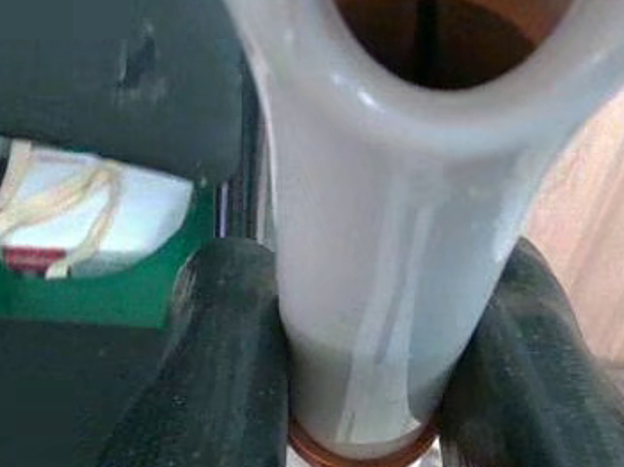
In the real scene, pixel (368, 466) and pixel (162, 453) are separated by 36 millimeters, point to point.
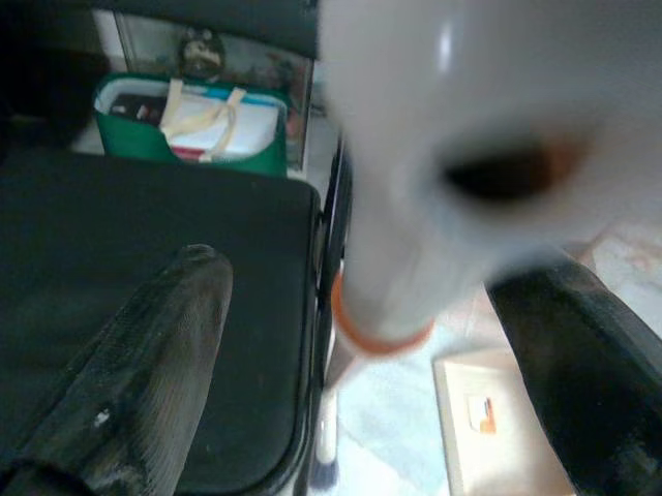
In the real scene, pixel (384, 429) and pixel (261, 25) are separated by 656 millimeters, point to point.
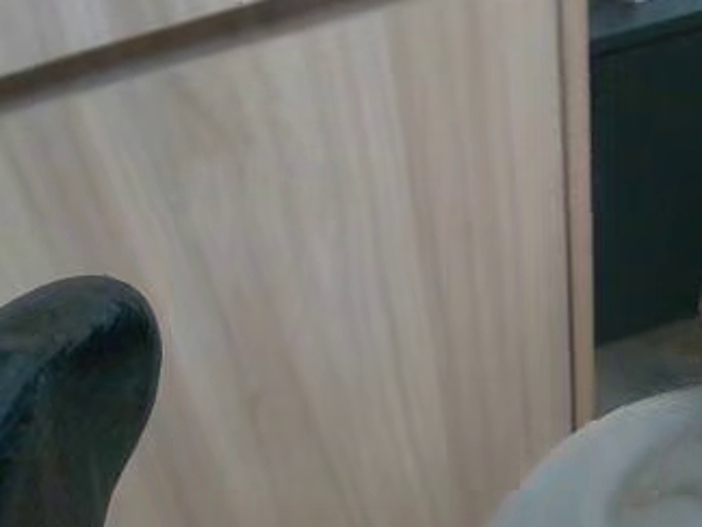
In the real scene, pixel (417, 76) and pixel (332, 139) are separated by 65 millimeters, point to point.
